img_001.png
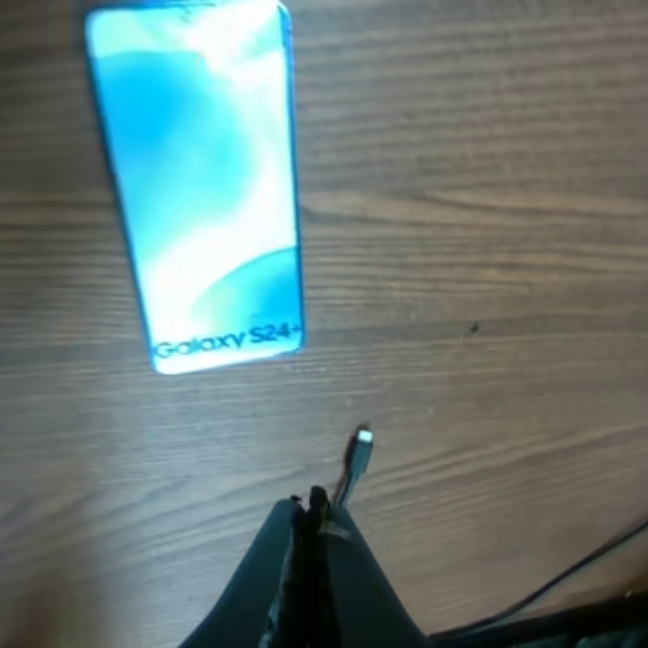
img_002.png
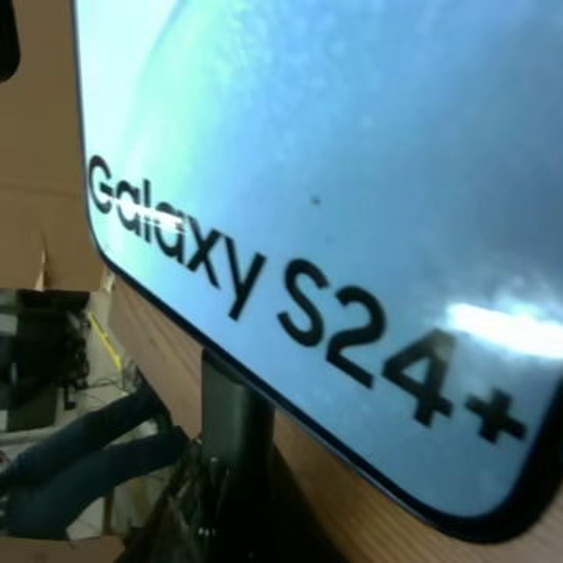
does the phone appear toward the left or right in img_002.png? Right.
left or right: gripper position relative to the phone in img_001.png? Right.
